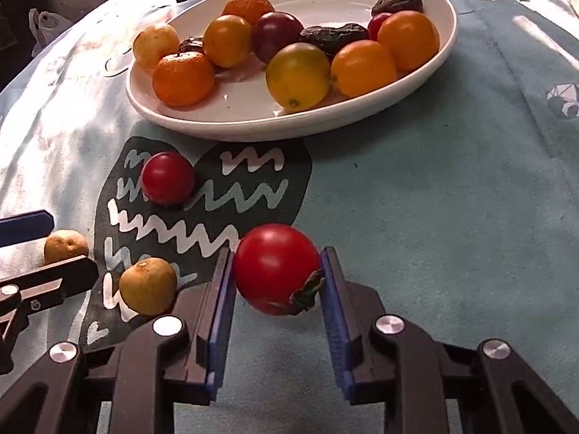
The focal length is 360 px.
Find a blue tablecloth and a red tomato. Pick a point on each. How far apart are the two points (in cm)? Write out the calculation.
Blue tablecloth: pixel (487, 224), depth ≈ 14.1 cm
Red tomato: pixel (277, 269), depth ≈ 10.4 cm
Offset in the image plane ≈ 9.5 cm
Depth offset = 14.1 - 10.4 = 3.7 cm
Straight-line distance = √(offset in the image plane² + depth offset²) = √(9.5² + 3.7²) = 10.2 cm
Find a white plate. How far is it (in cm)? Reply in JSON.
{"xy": [448, 36], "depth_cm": 19.7}
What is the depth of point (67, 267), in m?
0.144
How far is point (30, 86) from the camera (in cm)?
39.5
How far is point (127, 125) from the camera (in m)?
0.264
